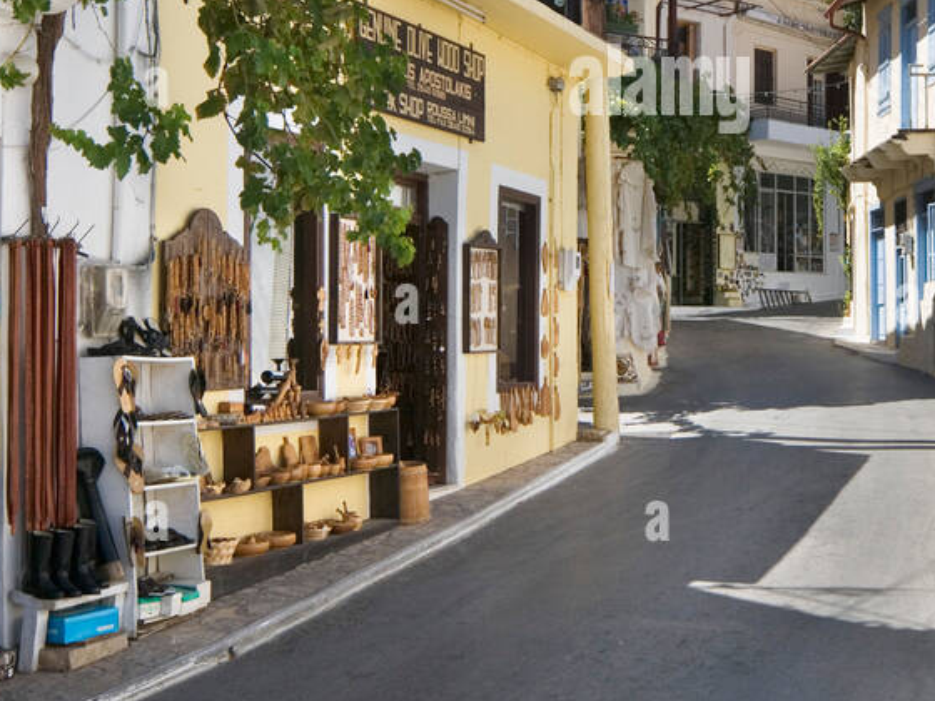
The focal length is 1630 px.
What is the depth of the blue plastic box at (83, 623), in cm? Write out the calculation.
Edge pixels: (46, 631), (119, 621)
Physical size ~ 33.7 cm
Apparent size = sqrt((119 - 46)**2 + (631 - 621)**2) = 74 px
Depth = focal length * physical size / apparent size = 1630 * 33.7 / 74 = 742.3 cm
